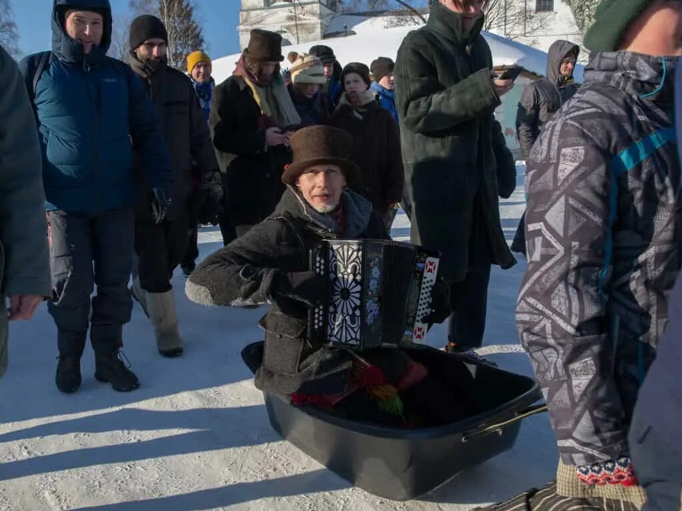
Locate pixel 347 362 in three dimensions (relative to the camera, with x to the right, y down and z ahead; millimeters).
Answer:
(26, 419, 2707)

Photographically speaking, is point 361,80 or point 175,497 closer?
point 175,497

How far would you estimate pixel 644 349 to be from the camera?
59.1 inches

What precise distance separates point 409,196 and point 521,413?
1668 mm

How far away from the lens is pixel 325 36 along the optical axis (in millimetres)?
41518

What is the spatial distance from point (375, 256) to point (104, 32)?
190cm

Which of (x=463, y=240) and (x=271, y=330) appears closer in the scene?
(x=271, y=330)

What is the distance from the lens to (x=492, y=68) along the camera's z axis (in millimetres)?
3192

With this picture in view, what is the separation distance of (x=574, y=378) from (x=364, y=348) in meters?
1.34

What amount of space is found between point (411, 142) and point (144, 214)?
5.15 feet

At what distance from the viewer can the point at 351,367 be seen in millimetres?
2790

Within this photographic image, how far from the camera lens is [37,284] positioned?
198 centimetres

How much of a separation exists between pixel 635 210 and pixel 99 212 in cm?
265

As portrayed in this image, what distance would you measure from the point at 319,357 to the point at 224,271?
49 centimetres

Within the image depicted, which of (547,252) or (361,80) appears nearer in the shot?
(547,252)

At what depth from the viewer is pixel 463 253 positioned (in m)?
3.50

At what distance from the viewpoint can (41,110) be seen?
131 inches

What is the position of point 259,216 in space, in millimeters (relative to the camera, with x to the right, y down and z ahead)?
(-536, -252, 4518)

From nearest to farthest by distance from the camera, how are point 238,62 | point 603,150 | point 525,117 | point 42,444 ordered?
point 603,150 < point 42,444 < point 238,62 < point 525,117

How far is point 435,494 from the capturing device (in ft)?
8.49

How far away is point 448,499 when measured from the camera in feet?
8.42

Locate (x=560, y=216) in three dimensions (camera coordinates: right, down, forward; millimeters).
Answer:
(467, -82, 1476)

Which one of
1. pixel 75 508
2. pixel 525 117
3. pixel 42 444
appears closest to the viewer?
pixel 75 508
